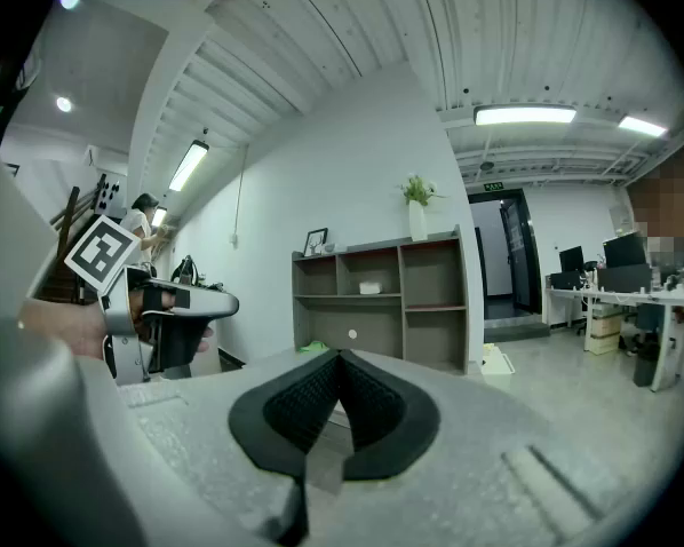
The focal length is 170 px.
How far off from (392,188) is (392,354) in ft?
2.854

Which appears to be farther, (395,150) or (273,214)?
(273,214)

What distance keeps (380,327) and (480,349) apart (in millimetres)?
491

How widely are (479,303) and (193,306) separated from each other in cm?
90.8

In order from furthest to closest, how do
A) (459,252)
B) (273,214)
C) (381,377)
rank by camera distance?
(273,214) > (459,252) > (381,377)

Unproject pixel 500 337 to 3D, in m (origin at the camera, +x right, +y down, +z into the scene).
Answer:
(2.159, 0.892, 1.796)

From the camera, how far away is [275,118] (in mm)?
1434

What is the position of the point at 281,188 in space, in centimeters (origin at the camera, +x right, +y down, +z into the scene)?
(-49.7, -69.9, 129.0)

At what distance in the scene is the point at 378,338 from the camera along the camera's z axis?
856 mm

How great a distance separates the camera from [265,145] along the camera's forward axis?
150.4 centimetres

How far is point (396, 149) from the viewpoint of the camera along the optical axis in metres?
0.841

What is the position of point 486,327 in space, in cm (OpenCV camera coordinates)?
(200.3, 77.4, 193.2)

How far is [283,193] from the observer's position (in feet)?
4.182

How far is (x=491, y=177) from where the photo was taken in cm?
201.4

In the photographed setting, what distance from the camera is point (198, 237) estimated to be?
89.48 inches

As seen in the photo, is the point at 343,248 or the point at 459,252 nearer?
the point at 459,252

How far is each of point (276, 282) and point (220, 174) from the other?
2.213m

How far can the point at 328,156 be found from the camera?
42.27 inches

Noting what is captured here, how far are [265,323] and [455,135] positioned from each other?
2.838m

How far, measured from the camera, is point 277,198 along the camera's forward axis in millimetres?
1308

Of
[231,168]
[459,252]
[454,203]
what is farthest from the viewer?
[231,168]

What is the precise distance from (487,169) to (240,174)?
337.4 cm

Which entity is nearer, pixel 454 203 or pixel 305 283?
pixel 454 203
